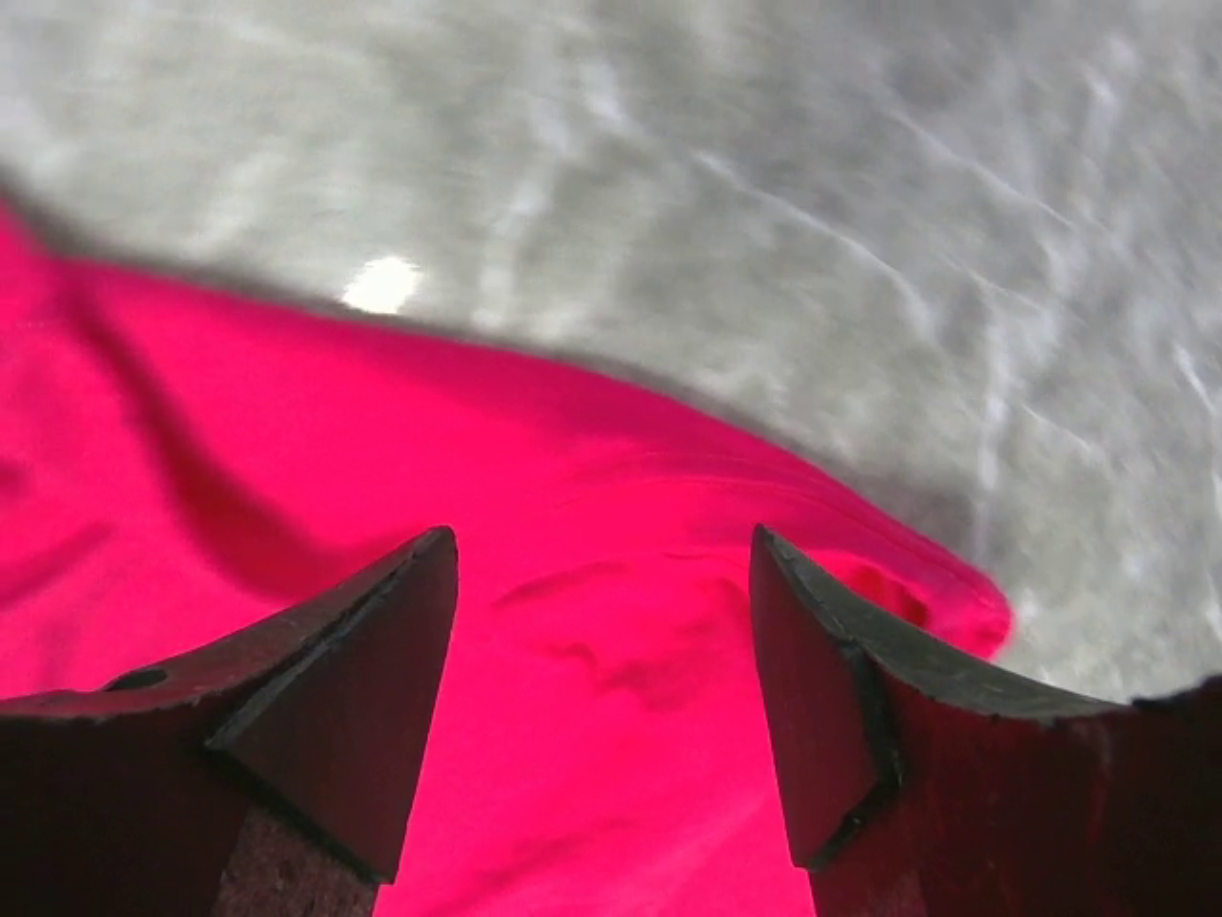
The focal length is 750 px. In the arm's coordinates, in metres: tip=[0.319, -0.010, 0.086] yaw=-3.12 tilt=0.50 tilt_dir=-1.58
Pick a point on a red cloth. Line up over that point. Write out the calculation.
Red cloth: at (214, 453)
Spot straight below the gripper: (605, 429)
Gap right in the image ≈ -0.105 m
Gap up in the image ≈ -0.001 m
Image right, in the arm's axes = (cos(yaw), sin(yaw)) = (cos(-3.12), sin(-3.12)) = (-1.000, -0.022)
Image up, in the arm's axes = (-sin(yaw), cos(yaw)) = (0.022, -1.000)
Move = gap right * image right + gap up * image up = -0.105 * (-1.000, -0.022) + (-0.001) * (0.022, -1.000) = (0.105, 0.003) m
New position = tip + move = (0.319, -0.010) + (0.105, 0.003) = (0.424, -0.007) m
Distance to move = sqrt(0.105^2 + 0.003^2) = 0.105 m
Lined up already (within 0.02 m)? 0.105 >= 0.02, so no
